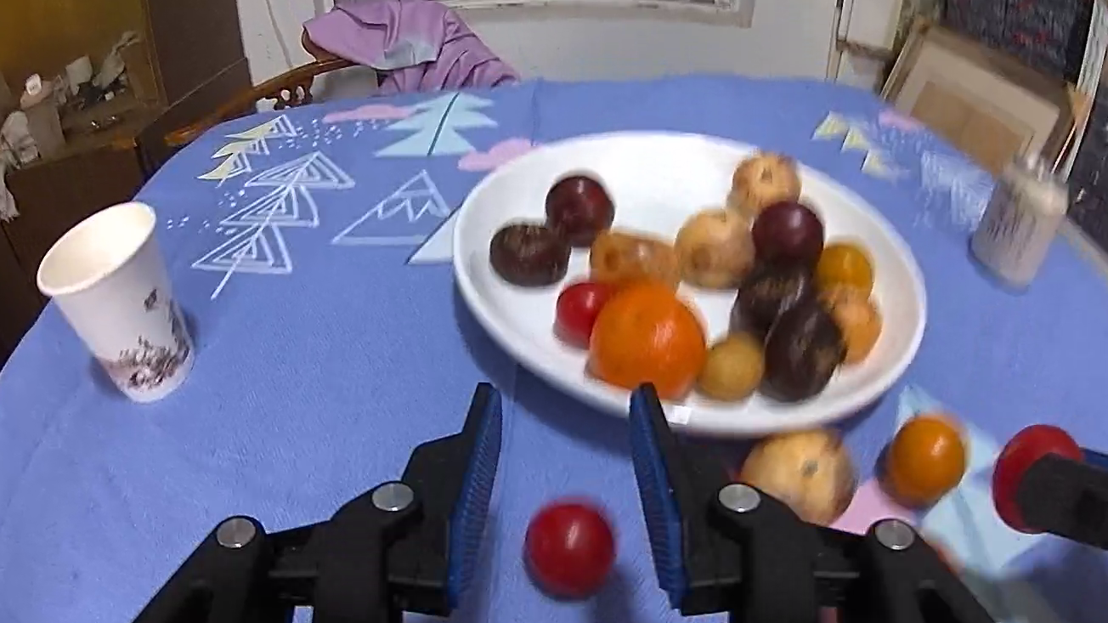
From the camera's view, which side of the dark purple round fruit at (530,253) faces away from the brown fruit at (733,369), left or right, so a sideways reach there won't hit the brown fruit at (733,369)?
Left
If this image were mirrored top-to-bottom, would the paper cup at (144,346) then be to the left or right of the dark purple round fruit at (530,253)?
Left
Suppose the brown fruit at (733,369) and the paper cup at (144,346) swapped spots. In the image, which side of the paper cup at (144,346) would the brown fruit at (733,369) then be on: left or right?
Left
